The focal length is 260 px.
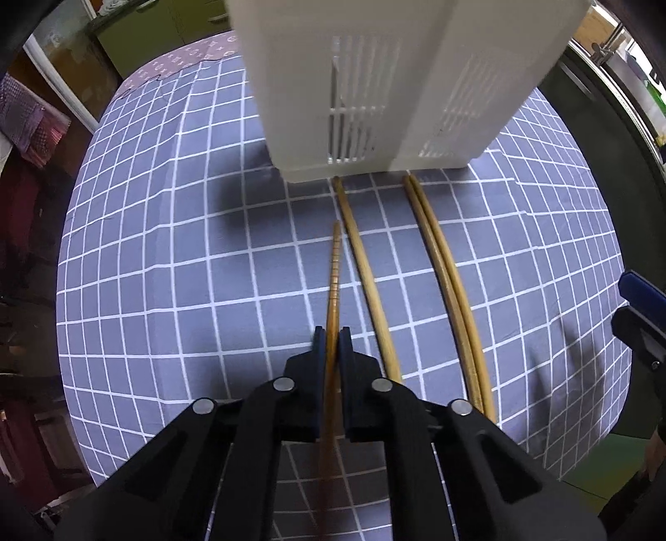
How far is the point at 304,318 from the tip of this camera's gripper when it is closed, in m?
0.018

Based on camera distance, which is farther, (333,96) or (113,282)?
(113,282)

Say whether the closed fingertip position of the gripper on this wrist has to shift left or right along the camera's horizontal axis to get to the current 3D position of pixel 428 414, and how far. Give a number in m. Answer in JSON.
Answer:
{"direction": "right", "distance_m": 0.033}

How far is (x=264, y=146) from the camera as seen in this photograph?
0.513 ft

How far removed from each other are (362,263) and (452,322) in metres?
0.063

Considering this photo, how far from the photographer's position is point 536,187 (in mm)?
159

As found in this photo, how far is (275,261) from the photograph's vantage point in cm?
13.9

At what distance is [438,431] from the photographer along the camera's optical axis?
0.213ft

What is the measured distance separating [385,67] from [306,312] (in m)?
0.120

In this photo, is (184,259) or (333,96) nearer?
(333,96)

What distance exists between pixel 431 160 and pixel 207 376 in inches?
7.33

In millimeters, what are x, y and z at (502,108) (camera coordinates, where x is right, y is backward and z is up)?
(88, -89, 85)

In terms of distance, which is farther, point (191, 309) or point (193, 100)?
point (193, 100)

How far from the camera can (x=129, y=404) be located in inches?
4.56

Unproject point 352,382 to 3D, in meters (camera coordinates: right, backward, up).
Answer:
(0.008, -0.084, -0.038)

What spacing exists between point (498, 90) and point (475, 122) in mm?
26

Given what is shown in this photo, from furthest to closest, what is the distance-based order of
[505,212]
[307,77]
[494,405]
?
[505,212] > [494,405] > [307,77]

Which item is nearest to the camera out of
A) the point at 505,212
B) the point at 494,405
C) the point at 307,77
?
the point at 307,77

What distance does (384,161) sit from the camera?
138 mm

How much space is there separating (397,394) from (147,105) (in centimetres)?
31.8

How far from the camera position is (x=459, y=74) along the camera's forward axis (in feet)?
0.232

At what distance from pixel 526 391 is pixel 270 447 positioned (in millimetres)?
170

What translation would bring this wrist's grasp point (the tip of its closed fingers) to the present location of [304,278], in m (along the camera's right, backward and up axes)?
(-0.014, -0.007, 0.032)

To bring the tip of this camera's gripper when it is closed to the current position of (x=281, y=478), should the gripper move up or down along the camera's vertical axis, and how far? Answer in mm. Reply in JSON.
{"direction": "down", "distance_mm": 85}

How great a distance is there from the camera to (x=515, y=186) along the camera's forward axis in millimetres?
156

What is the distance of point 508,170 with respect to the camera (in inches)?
6.26

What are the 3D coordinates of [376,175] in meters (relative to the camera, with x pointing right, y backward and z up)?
(0.029, -0.152, 0.061)
